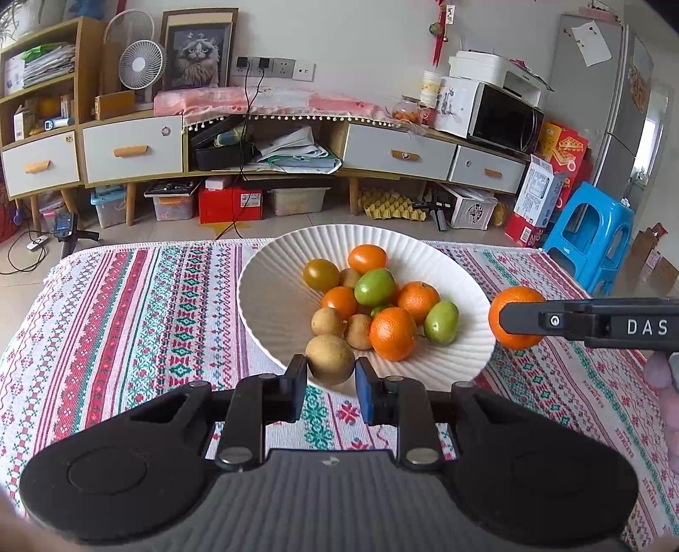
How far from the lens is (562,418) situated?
0.21 metres

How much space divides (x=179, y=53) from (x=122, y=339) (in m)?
1.16

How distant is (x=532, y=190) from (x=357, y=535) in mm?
1601

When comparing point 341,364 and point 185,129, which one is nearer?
point 341,364

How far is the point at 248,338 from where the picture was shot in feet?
0.81

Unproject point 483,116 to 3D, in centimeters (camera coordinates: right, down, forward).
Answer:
(61.2, -69.6, 101.5)

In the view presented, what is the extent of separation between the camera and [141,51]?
67.4 cm

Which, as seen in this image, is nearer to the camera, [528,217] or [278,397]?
[278,397]

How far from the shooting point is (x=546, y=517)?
3.4cm

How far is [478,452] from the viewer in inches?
2.22

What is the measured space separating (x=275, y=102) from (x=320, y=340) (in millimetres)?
981

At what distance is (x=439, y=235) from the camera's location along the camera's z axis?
124.3cm

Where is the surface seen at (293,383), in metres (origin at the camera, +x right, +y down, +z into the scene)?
(-0.013, 0.033, 0.108)

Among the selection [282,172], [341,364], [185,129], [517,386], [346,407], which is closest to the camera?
[341,364]

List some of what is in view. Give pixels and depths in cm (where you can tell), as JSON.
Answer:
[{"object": "blue plastic stool", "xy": [590, 237]}, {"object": "white ribbed bowl", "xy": [271, 314], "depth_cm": 23.0}, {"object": "long low cabinet", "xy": [263, 144], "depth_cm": 100.9}, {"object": "small brown fruit", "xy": [329, 359], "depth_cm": 14.9}, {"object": "tablecloth", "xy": [127, 322], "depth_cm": 23.5}]

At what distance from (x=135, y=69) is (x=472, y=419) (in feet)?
4.00

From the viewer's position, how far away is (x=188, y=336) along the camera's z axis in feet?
0.78

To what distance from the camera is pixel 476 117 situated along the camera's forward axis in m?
1.02
